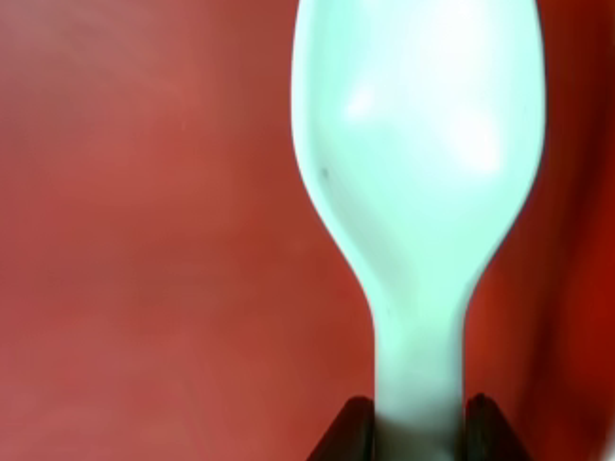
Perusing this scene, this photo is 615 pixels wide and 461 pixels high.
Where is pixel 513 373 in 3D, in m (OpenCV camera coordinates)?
(0.038, 0.027, 0.110)

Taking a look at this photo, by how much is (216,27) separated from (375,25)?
0.037 m

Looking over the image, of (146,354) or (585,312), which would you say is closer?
(585,312)

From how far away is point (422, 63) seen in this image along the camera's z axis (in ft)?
0.265

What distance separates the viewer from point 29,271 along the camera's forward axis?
12.8 centimetres

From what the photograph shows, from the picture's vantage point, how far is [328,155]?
0.085 meters

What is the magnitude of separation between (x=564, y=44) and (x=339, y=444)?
0.234 ft

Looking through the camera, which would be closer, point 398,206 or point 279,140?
point 398,206

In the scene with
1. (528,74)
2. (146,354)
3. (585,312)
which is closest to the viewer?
(528,74)

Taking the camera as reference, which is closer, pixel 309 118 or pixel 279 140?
pixel 309 118

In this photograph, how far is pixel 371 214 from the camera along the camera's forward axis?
0.084 m

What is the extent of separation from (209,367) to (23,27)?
0.070m

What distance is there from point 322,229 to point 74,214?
0.153ft

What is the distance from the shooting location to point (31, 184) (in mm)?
123

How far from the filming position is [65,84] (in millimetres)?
117

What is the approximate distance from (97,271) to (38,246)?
0.012 meters

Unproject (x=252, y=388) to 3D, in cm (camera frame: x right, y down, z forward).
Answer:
(-1.0, 3.0, 12.3)

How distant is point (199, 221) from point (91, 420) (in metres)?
0.048

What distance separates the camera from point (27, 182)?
0.124 metres

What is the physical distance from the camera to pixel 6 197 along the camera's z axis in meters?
0.125

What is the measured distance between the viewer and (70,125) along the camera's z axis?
119mm

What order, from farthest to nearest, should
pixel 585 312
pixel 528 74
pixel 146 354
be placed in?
pixel 146 354 → pixel 585 312 → pixel 528 74

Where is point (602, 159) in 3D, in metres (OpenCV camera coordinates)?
(0.050, -0.012, 0.098)
